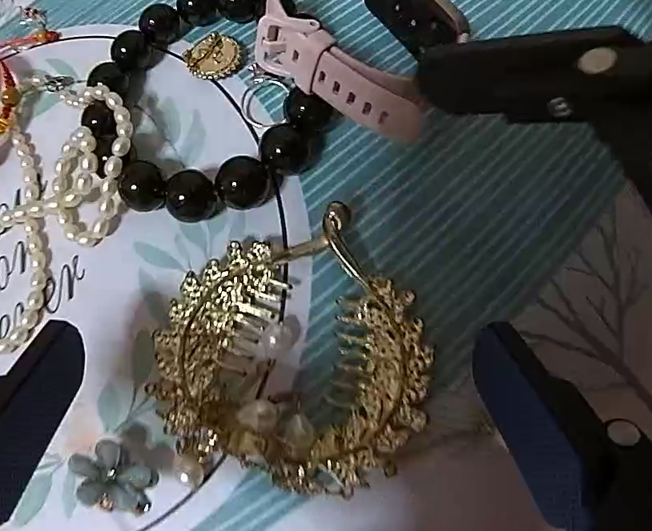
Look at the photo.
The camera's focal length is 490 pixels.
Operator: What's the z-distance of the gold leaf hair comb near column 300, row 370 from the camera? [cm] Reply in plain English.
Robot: Close to 12.9 centimetres.
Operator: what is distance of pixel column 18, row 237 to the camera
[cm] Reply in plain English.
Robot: Roughly 14.2 centimetres.
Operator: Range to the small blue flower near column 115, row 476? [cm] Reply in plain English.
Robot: Its depth is about 11.7 centimetres.
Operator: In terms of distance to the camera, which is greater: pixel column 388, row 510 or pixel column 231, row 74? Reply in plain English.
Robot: Looks like pixel column 231, row 74.
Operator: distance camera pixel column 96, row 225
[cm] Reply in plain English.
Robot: I'd estimate 13.7 centimetres.
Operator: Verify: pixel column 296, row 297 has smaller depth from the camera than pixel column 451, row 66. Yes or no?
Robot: No
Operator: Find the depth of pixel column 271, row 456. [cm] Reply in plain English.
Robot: Roughly 11.4 centimetres.
